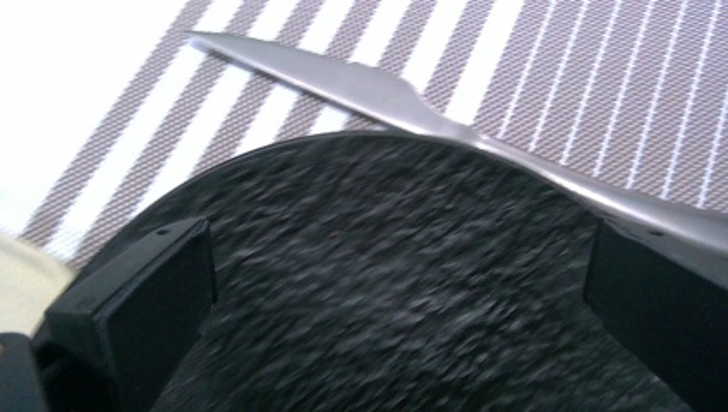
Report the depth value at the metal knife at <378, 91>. approximately 151 millimeters
